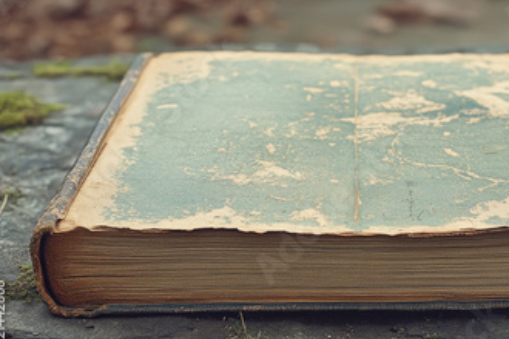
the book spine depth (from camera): 0.321 meters
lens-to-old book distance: 0.322 meters
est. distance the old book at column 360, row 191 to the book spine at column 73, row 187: 0.077 meters
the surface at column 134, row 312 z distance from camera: 0.323 meters
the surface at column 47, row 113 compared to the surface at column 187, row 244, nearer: The surface at column 187, row 244
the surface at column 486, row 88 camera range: 0.387 meters
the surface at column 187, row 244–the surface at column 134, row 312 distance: 0.026 meters
